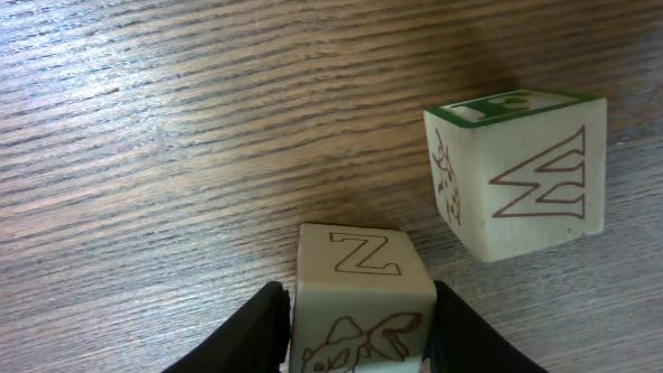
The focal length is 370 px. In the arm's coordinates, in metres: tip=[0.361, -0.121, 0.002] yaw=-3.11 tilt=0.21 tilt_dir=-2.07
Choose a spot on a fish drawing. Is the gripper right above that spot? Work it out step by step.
Fish drawing: pixel (352, 344)
Where the gripper would land: (355, 301)
Error right in the image: about -0.002 m
Error up in the image: about 0.000 m
Image right, in the arm's axes = (cos(yaw), sin(yaw)) = (cos(-3.11), sin(-3.11)) = (-1.000, -0.032)
Image up, in the arm's axes = (-sin(yaw), cos(yaw)) = (0.032, -1.000)
Move = error right * image right + error up * image up = -0.002 * (-1.000, -0.032) + 0.000 * (0.032, -1.000) = (0.002, 0.000) m
New position = tip + move = (0.361, -0.121) + (0.002, 0.000) = (0.363, -0.121) m
Length of the move = sqrt(0.002^2 + 0.000^2) = 0.002 m
Lined up (within 0.02 m)? 0.002 < 0.02, so yes
